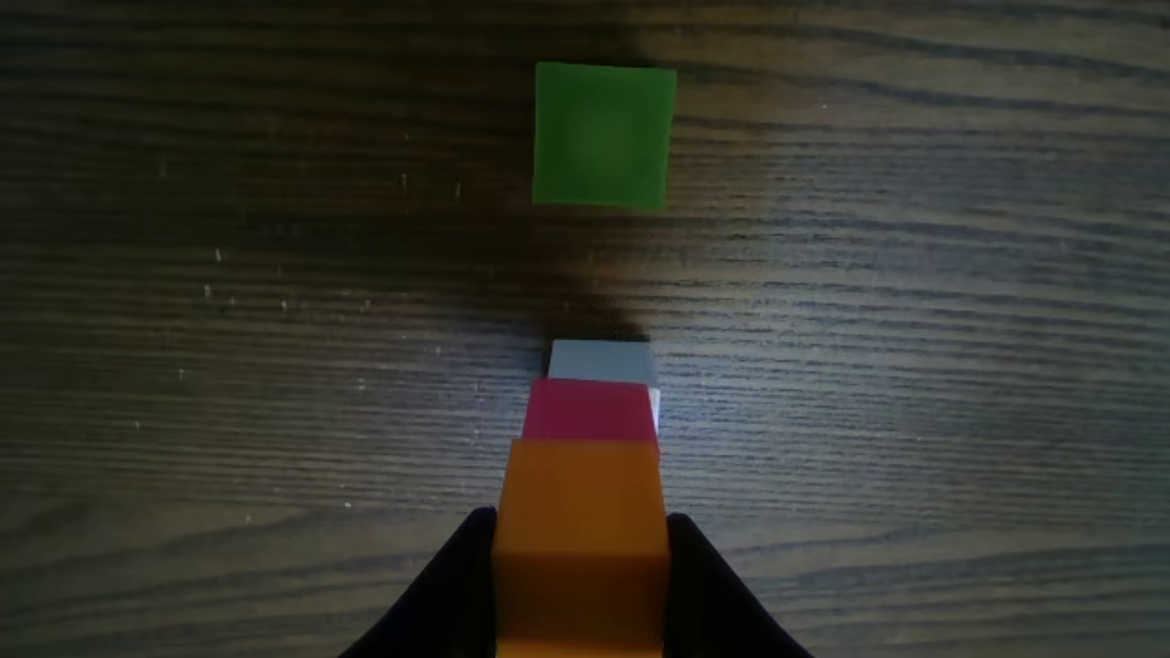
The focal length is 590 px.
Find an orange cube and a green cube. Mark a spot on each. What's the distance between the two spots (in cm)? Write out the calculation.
Orange cube: at (582, 545), depth ~ 8.2 cm
Green cube: at (604, 103), depth ~ 11.0 cm
Offset across the image ~ 7.2 cm
Depth offset = 11.0 - 8.2 = 2.8 cm
Distance = sqrt(offset across the image**2 + depth offset**2) = sqrt(7.2**2 + 2.8**2) = 7.7 cm
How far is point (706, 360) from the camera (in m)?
0.157
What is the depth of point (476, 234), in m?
0.146
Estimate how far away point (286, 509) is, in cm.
18.0
